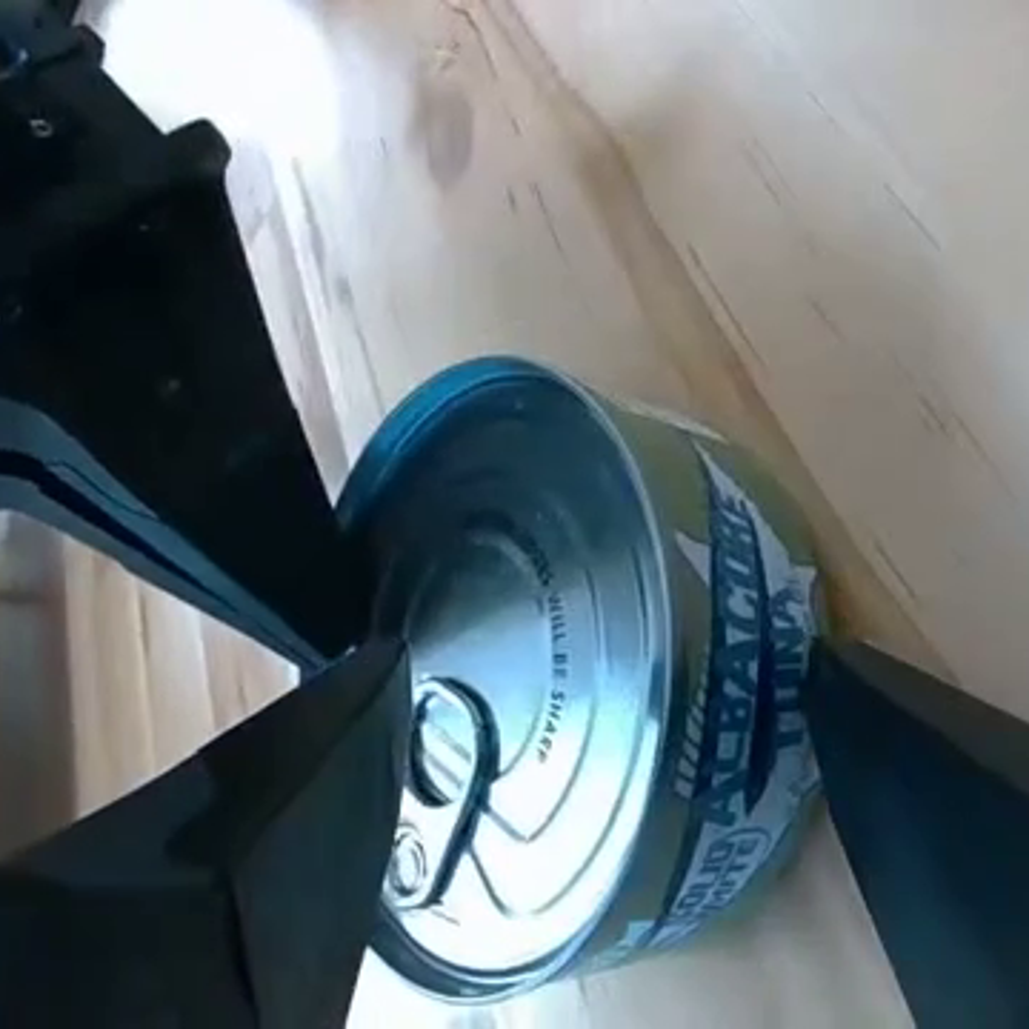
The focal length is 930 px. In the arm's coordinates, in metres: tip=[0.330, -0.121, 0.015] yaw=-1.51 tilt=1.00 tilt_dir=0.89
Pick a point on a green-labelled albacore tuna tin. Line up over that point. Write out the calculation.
Green-labelled albacore tuna tin: pixel (581, 533)
Where the gripper would land: (620, 683)
Gap right in the picture ≈ -0.002 m
Gap up in the picture ≈ 0.018 m
Picture right, in the arm's axes = (cos(yaw), sin(yaw)) = (cos(-1.51), sin(-1.51)) = (0.061, -0.998)
Picture up, in the arm's axes = (-sin(yaw), cos(yaw)) = (0.998, 0.061)
Move = gap right × picture right + gap up × picture up = -0.002 × (0.061, -0.998) + 0.018 × (0.998, 0.061) = (0.018, 0.003) m
Target = tip + move = (0.330, -0.121) + (0.018, 0.003) = (0.348, -0.118) m
Distance to move = √(0.018² + 0.003²) = 0.018 m
Already lined up (within 0.02 m)? 0.018 < 0.02, so yes
